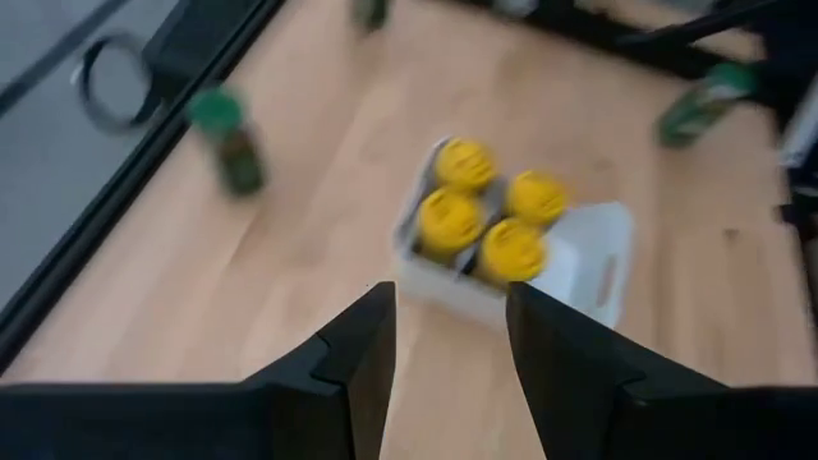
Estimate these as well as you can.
need to line the fingers up with the green-lidded spice jar seen at (214, 107), which way, left or right? -> left
The white tray seen at (583, 276) is on the left or the right of the end effector? -> right
Which direction along the image's vertical axis must the gripper shift to point at the green-lidded spice jar seen at (214, 107)? -> up
